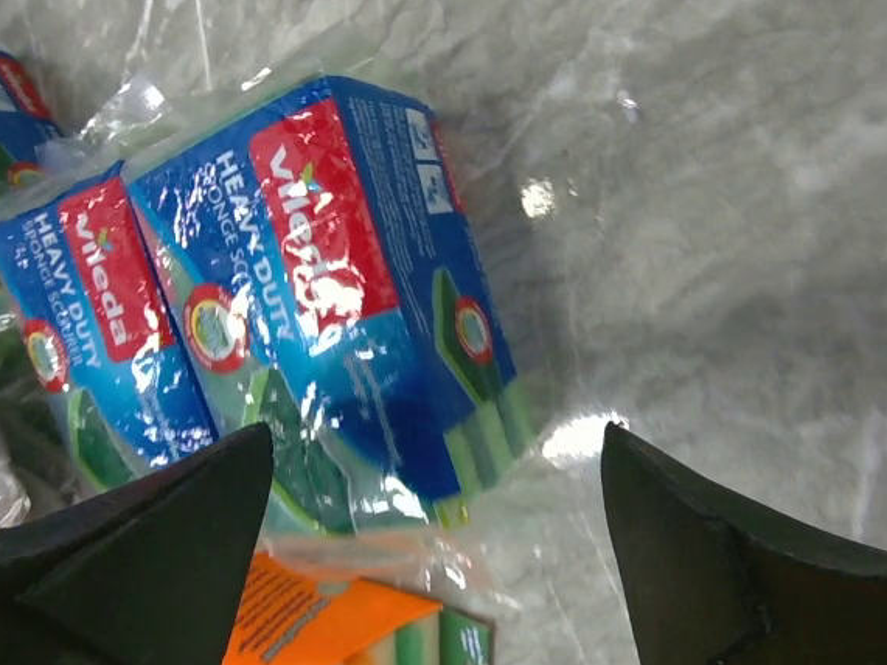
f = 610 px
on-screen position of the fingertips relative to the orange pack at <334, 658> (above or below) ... above
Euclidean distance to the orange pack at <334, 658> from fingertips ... 10.8 centimeters
